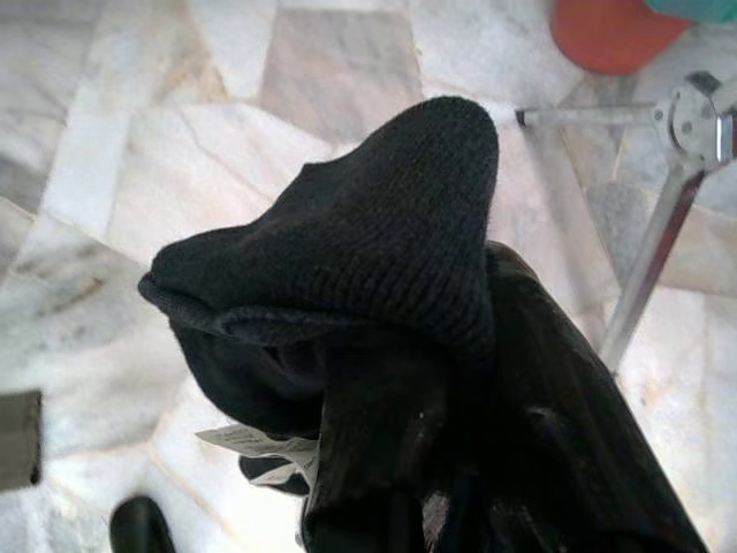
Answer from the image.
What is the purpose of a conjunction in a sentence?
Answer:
A conjunction joins words, phrases, or clauses together.
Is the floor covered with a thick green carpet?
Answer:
No, it is pale, marble-like stone.
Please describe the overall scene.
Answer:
A dark gripper holds a bundle of soft material above a floor of irregular polished stone pieces. A metal stand with extended legs is on the right, and a reddish-orange object with a teal one is partly visible in the upper right corner. A few other dark objects appear near the lower left.
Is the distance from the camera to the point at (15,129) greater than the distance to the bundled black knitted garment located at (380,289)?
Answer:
Yes
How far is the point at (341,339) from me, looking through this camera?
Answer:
2.5 inches
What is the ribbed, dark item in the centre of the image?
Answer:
It is a piece of black knitted fabric, apparently a garment such as a sock or a hat.
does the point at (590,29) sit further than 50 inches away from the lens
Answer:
No
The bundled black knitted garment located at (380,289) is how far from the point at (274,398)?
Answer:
2.4 inches
